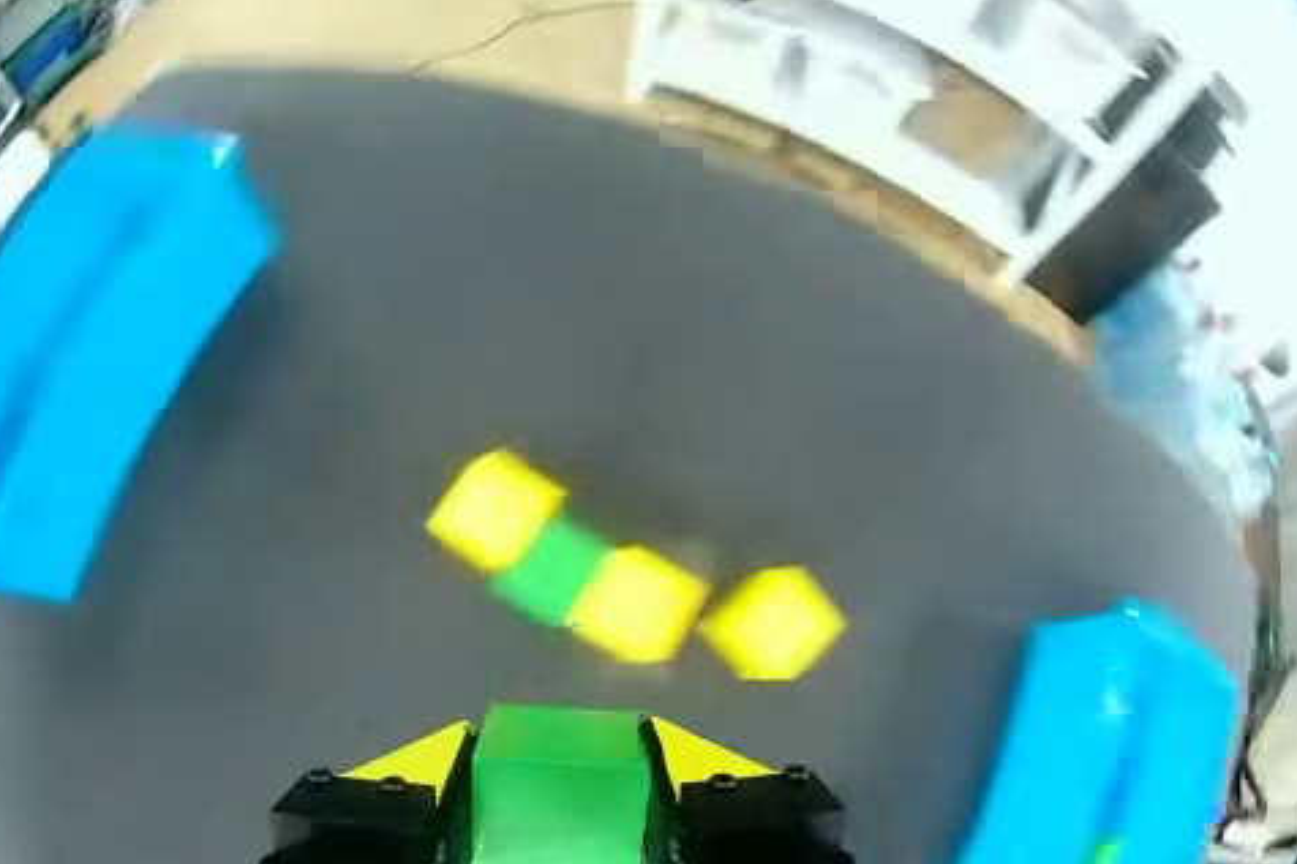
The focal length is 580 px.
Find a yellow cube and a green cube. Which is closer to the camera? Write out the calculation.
Yellow cube: at (502, 500), depth ~ 19.6 cm
Green cube: at (557, 772), depth ~ 11.1 cm
Depths: 11.1 < 19.6
Closer to the camera: green cube
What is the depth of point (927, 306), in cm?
25.5
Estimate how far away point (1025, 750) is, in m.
0.19
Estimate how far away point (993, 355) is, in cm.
25.1
